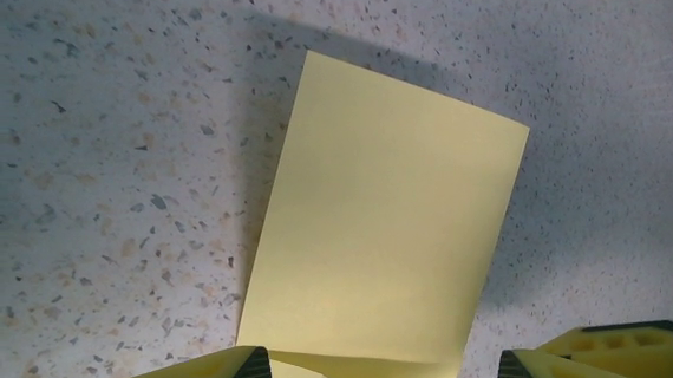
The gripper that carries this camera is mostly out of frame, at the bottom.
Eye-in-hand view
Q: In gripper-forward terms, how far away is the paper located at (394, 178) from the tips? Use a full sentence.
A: The forward offset of the paper located at (394, 178) from the gripper's fingertips along the approach axis is 7.5 centimeters.
